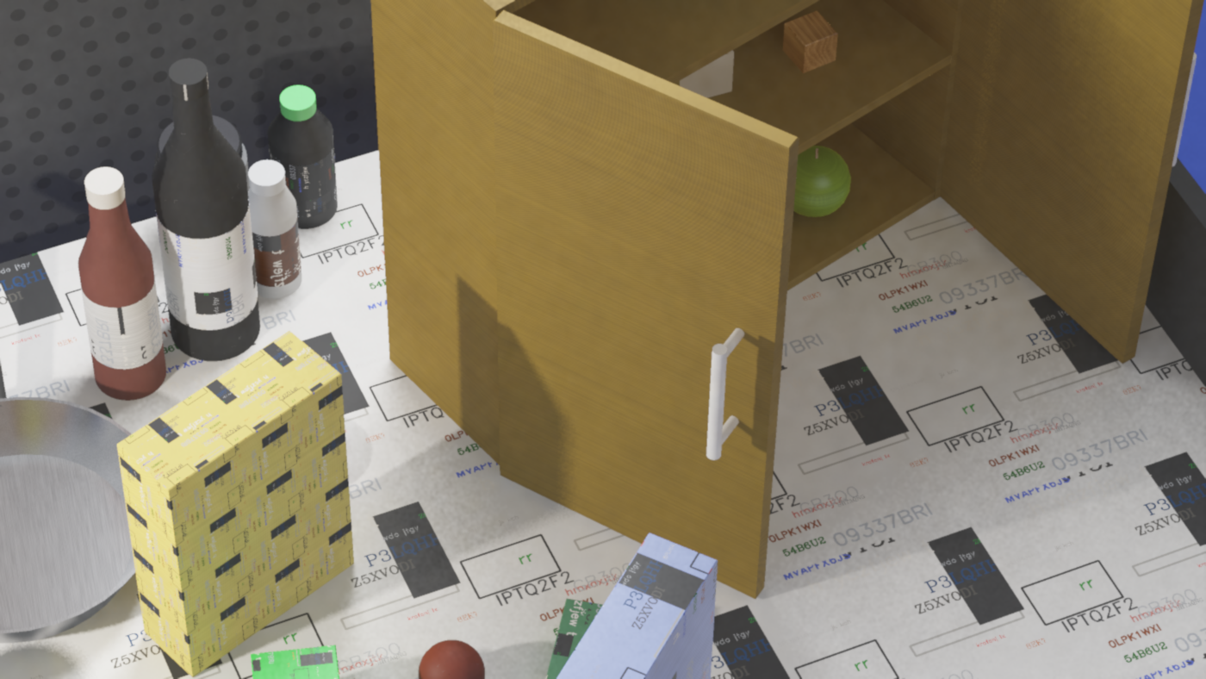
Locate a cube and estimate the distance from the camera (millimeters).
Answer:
[810,41], 2851 millimeters

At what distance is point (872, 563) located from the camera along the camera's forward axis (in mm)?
2753

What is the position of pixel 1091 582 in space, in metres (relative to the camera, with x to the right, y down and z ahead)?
(0.390, 0.194, 2.743)

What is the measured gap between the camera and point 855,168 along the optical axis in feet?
9.946

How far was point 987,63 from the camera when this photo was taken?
2.859 meters

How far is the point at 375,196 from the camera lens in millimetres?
3017

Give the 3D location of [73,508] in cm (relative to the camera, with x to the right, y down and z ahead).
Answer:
(-42.8, 13.7, 277.5)

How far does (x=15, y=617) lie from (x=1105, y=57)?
3.168 feet

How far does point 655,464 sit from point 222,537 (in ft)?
1.127

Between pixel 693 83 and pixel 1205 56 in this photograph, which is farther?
pixel 1205 56

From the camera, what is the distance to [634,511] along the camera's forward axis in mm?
2734

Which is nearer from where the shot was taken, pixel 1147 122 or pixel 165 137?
pixel 1147 122

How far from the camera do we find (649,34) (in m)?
2.659

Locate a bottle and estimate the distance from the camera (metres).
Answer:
(204,227), 2.765 metres

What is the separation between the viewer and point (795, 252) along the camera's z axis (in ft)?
9.723

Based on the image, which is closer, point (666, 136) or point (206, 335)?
point (666, 136)

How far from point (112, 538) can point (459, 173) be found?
1.409 ft

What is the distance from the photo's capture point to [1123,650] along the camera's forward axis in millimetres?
2699

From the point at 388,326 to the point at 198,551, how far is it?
355 millimetres
